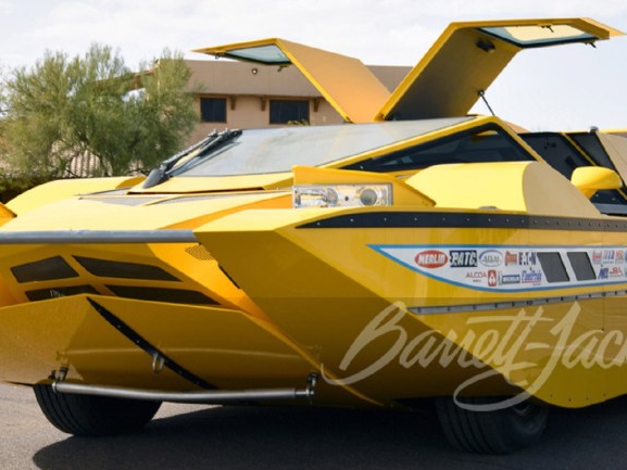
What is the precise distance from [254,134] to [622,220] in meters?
2.15

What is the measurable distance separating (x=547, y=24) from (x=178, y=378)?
2.94 metres

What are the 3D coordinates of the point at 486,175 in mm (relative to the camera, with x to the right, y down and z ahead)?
(797, -276, 4969)

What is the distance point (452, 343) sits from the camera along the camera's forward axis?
175 inches

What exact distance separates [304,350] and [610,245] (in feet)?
6.86

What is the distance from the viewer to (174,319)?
450cm

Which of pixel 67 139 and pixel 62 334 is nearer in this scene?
pixel 62 334

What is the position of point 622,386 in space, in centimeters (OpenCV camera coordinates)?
(174, 86, 609)

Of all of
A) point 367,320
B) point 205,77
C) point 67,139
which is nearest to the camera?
point 367,320

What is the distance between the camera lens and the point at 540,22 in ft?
20.1

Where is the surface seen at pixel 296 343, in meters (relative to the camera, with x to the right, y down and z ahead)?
(-0.07, 0.45, 4.47)

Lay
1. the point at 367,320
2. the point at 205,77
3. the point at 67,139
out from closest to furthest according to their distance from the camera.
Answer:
the point at 367,320, the point at 67,139, the point at 205,77

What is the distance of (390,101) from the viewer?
691 cm

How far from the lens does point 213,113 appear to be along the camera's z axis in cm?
5219

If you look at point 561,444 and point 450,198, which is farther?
point 561,444

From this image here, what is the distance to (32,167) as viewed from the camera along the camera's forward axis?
41576mm

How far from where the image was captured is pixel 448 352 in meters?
4.49

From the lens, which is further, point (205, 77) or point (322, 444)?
point (205, 77)

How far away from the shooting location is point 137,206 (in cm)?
472

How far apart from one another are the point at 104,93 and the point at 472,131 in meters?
38.3

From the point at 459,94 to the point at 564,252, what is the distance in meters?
2.40

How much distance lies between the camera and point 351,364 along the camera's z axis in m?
4.55

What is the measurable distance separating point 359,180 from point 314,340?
0.68 metres
